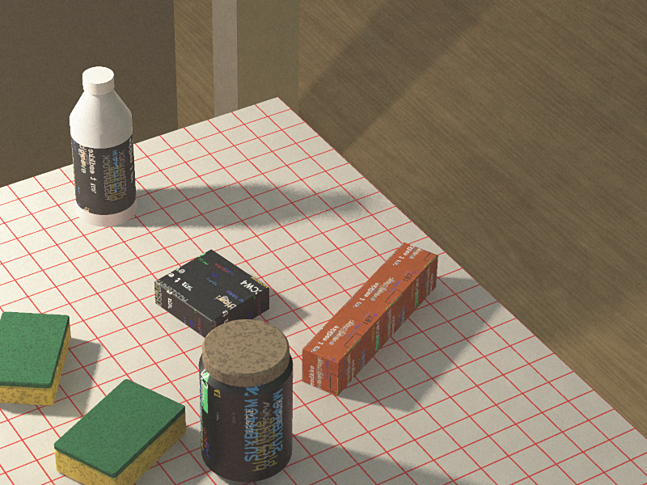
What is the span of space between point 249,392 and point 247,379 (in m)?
0.013

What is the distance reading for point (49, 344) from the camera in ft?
5.723

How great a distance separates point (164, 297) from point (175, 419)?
183 millimetres

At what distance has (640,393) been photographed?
3140 millimetres

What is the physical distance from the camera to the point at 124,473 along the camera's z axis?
162.3cm

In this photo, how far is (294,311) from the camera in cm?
183.0

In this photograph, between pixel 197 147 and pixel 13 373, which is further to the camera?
pixel 197 147

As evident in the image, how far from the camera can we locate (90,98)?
185.7cm

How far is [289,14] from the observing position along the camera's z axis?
329.2 cm

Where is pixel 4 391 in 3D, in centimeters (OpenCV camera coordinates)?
(-28.4, 13.3, 171.1)

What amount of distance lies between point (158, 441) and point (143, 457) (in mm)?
22

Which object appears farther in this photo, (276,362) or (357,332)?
(357,332)

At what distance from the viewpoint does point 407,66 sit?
390.7 centimetres

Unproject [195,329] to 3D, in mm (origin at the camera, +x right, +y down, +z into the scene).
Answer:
(-120, 81, 1802)

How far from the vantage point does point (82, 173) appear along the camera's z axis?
1.897m

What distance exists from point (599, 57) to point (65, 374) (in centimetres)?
238.7

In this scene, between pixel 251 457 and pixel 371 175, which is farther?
pixel 371 175

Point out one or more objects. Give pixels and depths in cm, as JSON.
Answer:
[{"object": "box", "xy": [211, 293], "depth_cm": 180.5}, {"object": "sponge", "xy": [31, 356], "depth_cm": 173.1}]
